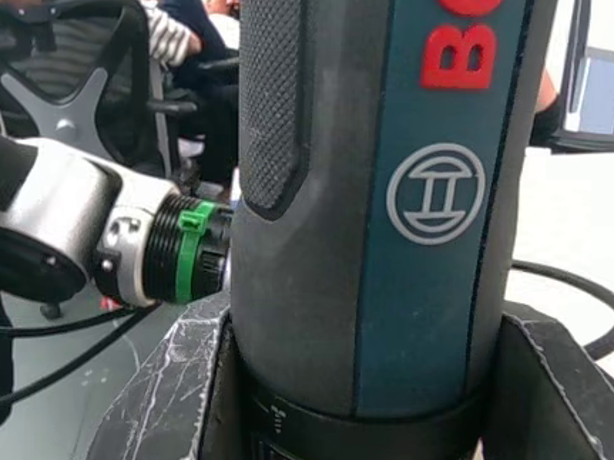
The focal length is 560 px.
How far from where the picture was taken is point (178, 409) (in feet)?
0.203

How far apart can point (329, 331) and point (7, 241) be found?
22.6 centimetres

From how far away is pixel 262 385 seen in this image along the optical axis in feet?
0.238

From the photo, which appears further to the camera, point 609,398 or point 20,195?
point 20,195

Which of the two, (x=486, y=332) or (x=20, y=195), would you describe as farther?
(x=20, y=195)

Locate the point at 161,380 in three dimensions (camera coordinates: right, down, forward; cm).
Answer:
(-1.7, 1.8, 6.7)

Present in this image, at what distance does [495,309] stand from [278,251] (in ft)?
0.094

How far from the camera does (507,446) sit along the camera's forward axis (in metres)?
0.075

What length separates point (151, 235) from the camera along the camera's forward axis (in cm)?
25.4

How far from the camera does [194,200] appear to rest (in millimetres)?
270

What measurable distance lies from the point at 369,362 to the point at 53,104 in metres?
1.491

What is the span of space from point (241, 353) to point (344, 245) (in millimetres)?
25

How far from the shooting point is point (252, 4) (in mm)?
62

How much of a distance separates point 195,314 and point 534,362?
0.152 feet

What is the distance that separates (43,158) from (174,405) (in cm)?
22.9

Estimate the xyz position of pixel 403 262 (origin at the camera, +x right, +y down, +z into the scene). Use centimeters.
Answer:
(1.1, 0.4, 6.2)

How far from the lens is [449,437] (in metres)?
0.075

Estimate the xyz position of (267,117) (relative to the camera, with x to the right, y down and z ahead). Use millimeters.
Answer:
(-4, -12, 63)

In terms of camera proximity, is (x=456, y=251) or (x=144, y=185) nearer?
(x=456, y=251)

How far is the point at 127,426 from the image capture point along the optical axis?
0.204 ft

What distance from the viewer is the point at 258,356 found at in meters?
0.071
